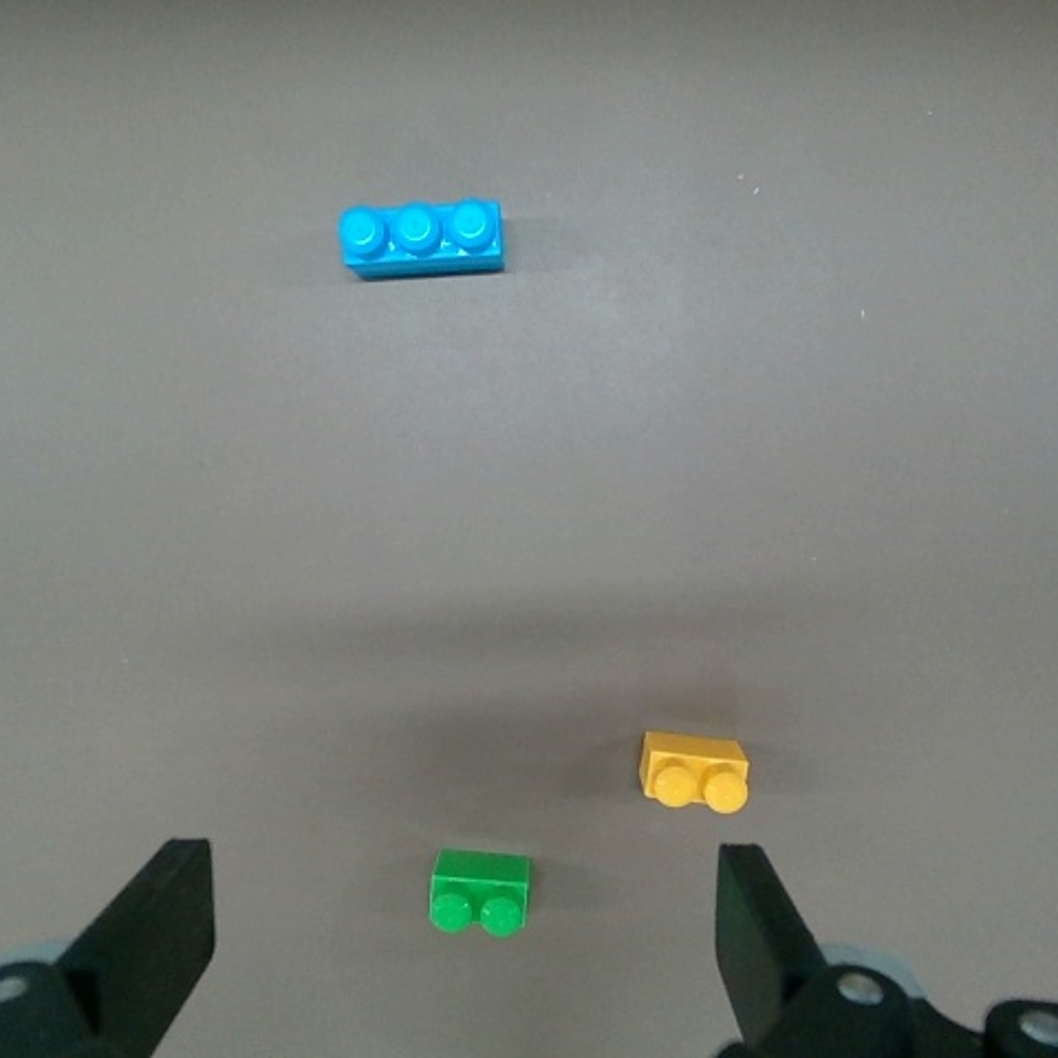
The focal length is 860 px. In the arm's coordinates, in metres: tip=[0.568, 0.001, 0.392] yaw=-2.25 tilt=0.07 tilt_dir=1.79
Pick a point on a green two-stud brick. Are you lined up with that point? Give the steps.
Green two-stud brick: at (479, 887)
Where the gripper would land: (533, 547)
Gap right in the picture ~ -0.039 m
Gap up in the picture ~ -0.216 m
Picture right, in the arm's axes = (cos(yaw), sin(yaw)) = (cos(-2.25), sin(-2.25)) = (-0.628, -0.778)
Picture up, in the arm's axes = (-sin(yaw), cos(yaw)) = (0.778, -0.628)
Move = gap right * picture right + gap up * picture up = -0.039 * (-0.628, -0.778) + (-0.216) * (0.778, -0.628) = (-0.144, 0.166) m
Goal = tip + move = (0.568, 0.001) + (-0.144, 0.166) = (0.424, 0.167) m
Distance to move = sqrt((-0.144)**2 + 0.166**2) = 0.220 m
Lined up (within 0.02 m)? 0.220 >= 0.02, so no
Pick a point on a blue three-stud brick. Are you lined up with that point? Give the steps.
Blue three-stud brick: at (419, 236)
Where the gripper would land: (533, 547)
Gap right in the picture ~ -0.059 m
Gap up in the picture ~ 0.186 m
Picture right, in the arm's axes = (cos(yaw), sin(yaw)) = (cos(-2.25), sin(-2.25)) = (-0.628, -0.778)
Picture up, in the arm's axes = (-sin(yaw), cos(yaw)) = (0.778, -0.628)
Move = gap right * picture right + gap up * picture up = -0.059 * (-0.628, -0.778) + 0.186 * (0.778, -0.628) = (0.182, -0.071) m
Goal = tip + move = (0.568, 0.001) + (0.182, -0.071) = (0.750, -0.070) m
Distance to move = sqrt(0.182**2 + (-0.071)**2) = 0.195 m
Lined up (within 0.02 m)? 0.195 >= 0.02, so no
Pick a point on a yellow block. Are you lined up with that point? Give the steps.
Yellow block: at (684, 770)
Where the gripper would land: (533, 547)
Gap right in the picture ~ 0.091 m
Gap up in the picture ~ -0.133 m
Picture right, in the arm's axes = (cos(yaw), sin(yaw)) = (cos(-2.25), sin(-2.25)) = (-0.628, -0.778)
Picture up, in the arm's axes = (-sin(yaw), cos(yaw)) = (0.778, -0.628)
Move = gap right * picture right + gap up * picture up = 0.091 * (-0.628, -0.778) + (-0.133) * (0.778, -0.628) = (-0.161, 0.013) m
Goal = tip + move = (0.568, 0.001) + (-0.161, 0.013) = (0.407, 0.014) m
Distance to move = sqrt((-0.161)**2 + 0.013**2) = 0.162 m
Lined up (within 0.02 m)? 0.162 >= 0.02, so no
